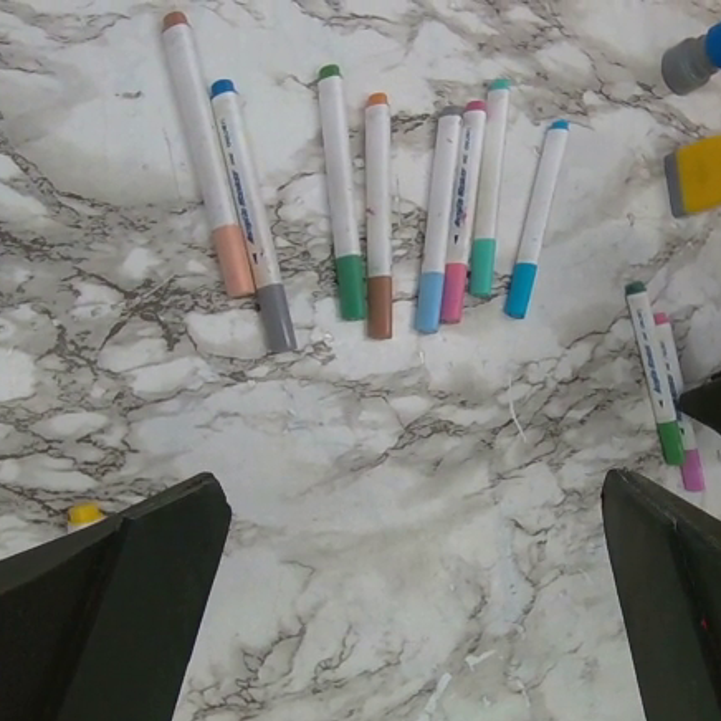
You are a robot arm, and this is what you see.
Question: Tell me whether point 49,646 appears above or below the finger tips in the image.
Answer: below

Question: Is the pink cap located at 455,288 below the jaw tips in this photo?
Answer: no

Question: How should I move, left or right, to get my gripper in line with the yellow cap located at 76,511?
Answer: left

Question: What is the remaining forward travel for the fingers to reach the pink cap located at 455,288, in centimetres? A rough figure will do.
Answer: approx. 19 centimeters

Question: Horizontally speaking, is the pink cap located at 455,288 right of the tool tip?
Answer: yes

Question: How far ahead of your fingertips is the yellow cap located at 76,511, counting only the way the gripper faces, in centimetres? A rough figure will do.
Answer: approx. 5 centimeters

